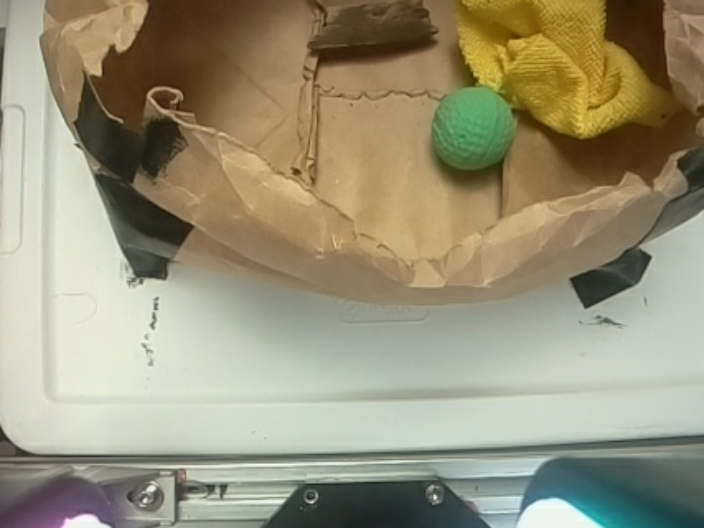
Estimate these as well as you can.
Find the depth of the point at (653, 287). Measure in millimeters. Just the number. 294
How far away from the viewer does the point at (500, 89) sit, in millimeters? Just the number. 289
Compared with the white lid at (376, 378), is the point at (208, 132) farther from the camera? no
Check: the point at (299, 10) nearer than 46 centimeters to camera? yes
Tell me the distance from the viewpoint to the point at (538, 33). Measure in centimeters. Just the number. 27.6
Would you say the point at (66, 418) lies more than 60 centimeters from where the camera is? no
